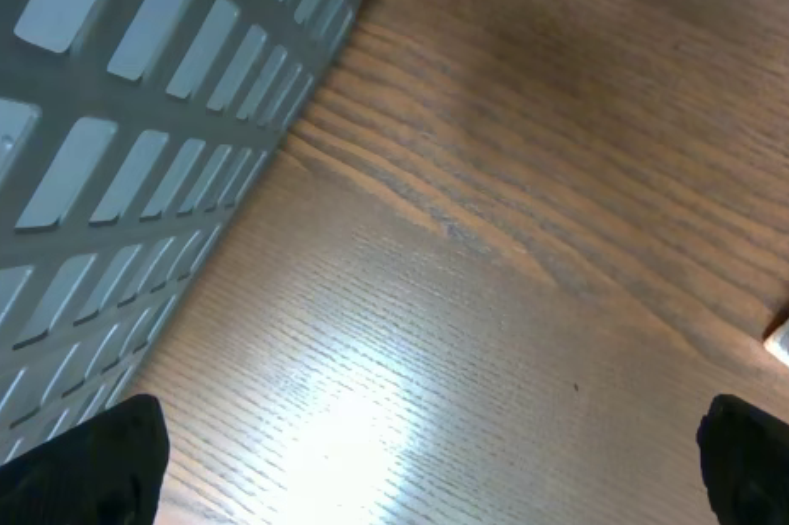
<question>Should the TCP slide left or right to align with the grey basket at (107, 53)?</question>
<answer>Left.</answer>
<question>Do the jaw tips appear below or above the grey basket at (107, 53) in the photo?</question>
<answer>Below.</answer>
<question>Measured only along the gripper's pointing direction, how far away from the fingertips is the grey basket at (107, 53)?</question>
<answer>1.4in.</answer>
